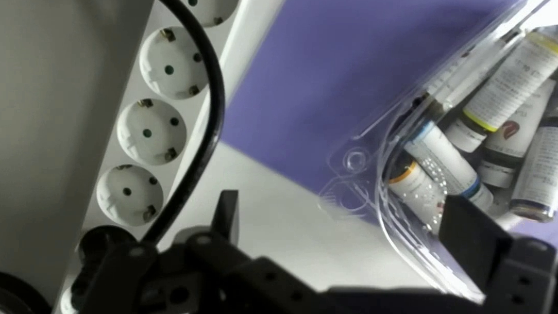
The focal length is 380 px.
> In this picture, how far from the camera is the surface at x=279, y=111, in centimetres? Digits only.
26.0
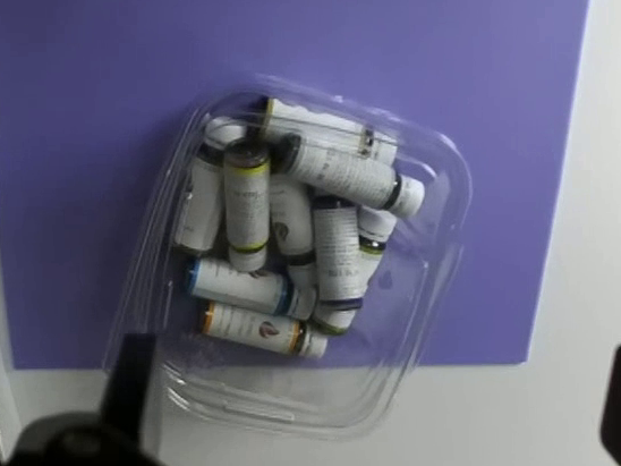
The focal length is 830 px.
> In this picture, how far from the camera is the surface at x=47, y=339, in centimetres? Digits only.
50.1
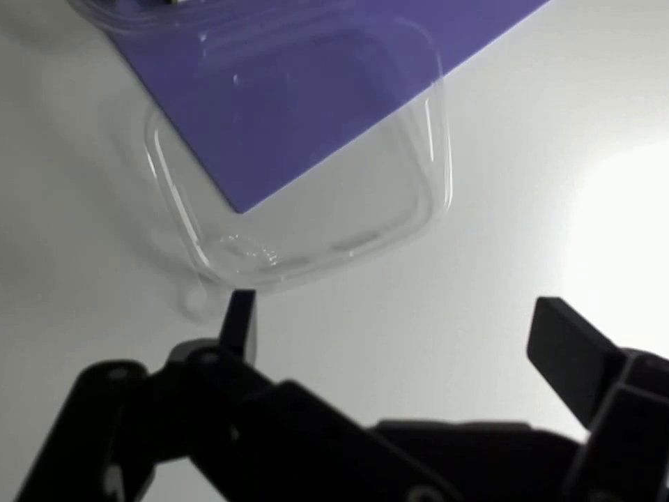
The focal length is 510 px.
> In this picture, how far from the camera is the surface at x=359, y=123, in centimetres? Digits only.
32.4
